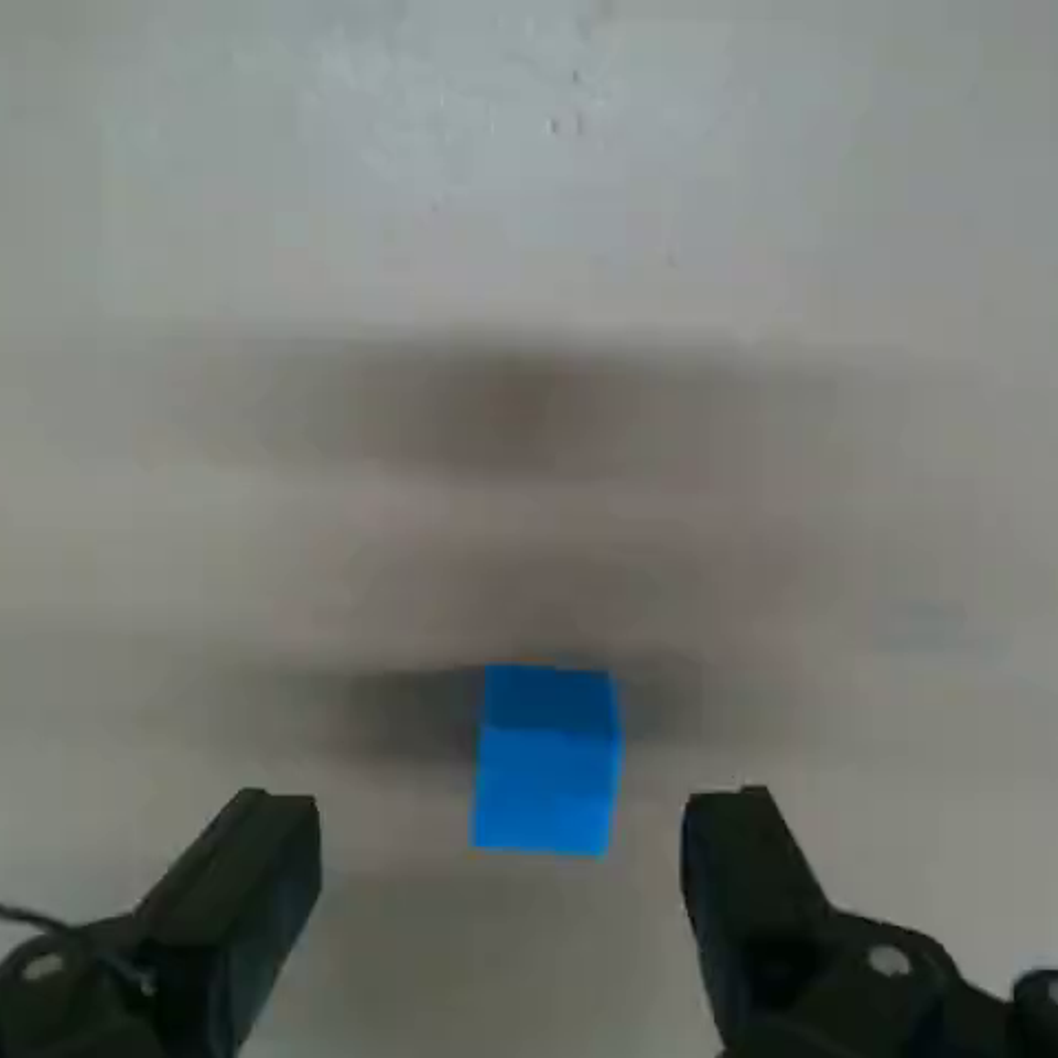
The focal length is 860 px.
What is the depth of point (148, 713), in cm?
24.1
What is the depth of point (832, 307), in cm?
21.3
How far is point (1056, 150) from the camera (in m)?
0.203
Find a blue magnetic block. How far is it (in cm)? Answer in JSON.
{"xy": [545, 759], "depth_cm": 20.8}
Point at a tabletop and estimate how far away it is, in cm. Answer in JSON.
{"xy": [909, 505], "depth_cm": 23.1}
